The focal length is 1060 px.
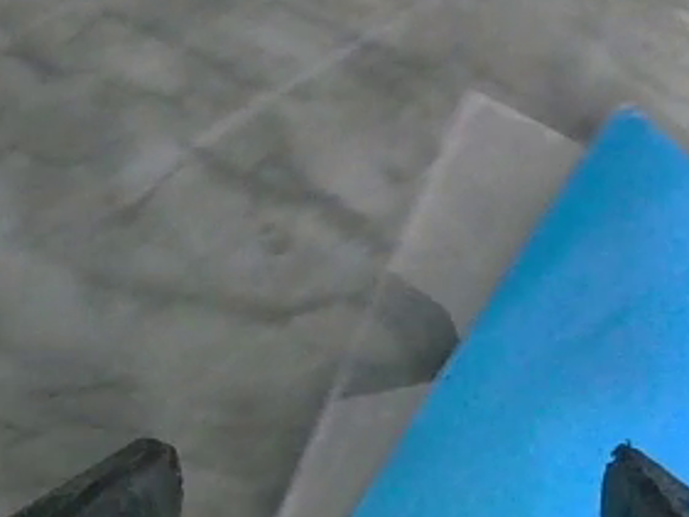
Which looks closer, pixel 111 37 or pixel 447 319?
pixel 111 37

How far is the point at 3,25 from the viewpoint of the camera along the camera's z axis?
0.134 meters

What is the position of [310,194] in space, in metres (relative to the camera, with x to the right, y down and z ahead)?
(-0.005, -0.009, 0.154)

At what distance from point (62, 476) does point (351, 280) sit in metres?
0.051

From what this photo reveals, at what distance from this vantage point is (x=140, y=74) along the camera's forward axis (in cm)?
14.1

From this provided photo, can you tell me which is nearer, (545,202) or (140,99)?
(140,99)

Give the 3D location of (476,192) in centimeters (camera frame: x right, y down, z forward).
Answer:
(2.1, -1.0, 16.3)

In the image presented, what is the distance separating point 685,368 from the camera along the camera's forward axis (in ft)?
0.609

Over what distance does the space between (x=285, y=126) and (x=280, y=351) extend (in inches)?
1.32

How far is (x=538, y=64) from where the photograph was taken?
6.32 inches

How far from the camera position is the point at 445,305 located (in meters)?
0.167

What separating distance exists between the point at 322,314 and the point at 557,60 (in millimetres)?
53

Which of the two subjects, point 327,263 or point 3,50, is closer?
point 3,50

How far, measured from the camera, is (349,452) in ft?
0.553

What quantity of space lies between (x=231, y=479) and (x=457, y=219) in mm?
53

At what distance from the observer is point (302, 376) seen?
16.2 cm

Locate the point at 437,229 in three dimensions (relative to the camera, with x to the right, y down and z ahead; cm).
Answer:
(1.5, -0.4, 16.3)

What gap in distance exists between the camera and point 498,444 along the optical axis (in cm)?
17.6

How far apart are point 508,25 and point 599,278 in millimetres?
45

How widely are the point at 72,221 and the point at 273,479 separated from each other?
5.1 cm

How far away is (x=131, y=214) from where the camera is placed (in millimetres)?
146
